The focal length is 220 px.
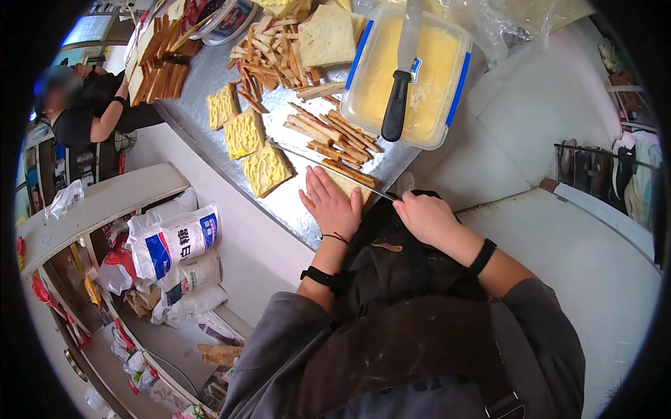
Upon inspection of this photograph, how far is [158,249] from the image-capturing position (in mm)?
1004

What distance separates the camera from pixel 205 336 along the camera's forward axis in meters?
1.906

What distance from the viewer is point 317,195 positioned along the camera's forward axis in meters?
0.423

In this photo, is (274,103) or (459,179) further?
(459,179)

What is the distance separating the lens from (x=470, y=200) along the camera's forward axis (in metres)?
1.123

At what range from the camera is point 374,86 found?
11.55 inches

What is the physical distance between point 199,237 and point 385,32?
65.60 inches

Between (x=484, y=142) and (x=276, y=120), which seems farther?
(x=484, y=142)

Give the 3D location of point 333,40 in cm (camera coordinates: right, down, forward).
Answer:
(-1.4, -31.7, 29.3)

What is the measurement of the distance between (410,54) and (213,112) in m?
0.474

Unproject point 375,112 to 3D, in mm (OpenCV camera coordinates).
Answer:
(54, -162, 307)

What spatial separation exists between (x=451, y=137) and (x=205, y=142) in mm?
1138

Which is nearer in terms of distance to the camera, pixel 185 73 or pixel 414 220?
pixel 414 220

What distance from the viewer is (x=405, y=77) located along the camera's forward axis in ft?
0.886

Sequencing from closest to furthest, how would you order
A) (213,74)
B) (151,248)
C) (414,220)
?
(414,220) → (213,74) → (151,248)

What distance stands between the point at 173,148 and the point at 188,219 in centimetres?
87.3

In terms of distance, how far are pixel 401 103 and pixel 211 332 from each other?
2.740m

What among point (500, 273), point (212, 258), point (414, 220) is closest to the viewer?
point (500, 273)

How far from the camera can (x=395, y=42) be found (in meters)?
0.255

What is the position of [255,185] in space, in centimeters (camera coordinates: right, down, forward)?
(-20.0, -7.1, 47.3)

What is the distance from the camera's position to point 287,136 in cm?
45.0

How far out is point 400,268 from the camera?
1.134 feet

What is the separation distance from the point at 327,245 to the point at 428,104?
311 millimetres
